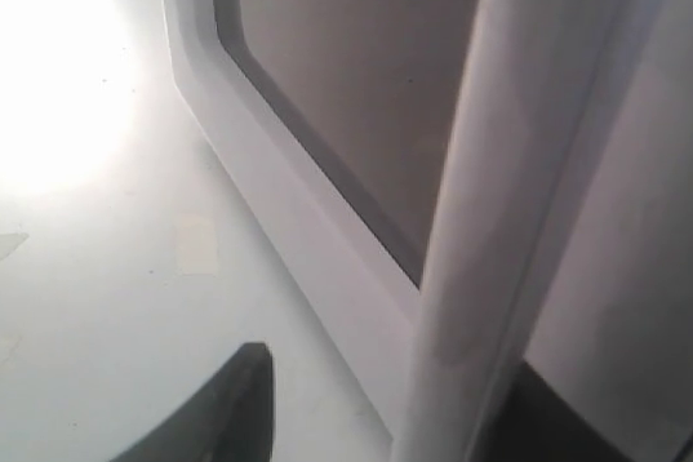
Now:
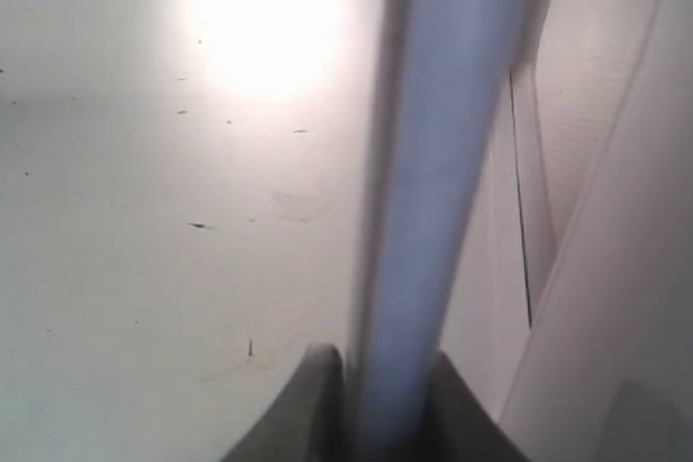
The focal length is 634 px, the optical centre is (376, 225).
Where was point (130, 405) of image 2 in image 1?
out of view
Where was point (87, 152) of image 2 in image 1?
out of view
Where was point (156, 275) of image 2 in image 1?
out of view
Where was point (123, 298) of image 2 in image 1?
out of view
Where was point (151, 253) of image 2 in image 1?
out of view
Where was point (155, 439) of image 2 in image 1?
out of view
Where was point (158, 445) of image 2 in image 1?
out of view
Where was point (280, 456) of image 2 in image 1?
on the gripper
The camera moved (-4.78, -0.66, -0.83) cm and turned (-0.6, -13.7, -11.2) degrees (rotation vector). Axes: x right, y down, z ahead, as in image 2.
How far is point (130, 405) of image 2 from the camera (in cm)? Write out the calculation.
Same point in image 1: out of view, so can't triangulate
Estimated depth: about 22.4 cm
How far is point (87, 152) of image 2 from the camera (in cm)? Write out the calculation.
Same point in image 1: out of view, so can't triangulate
Estimated depth: about 33.6 cm
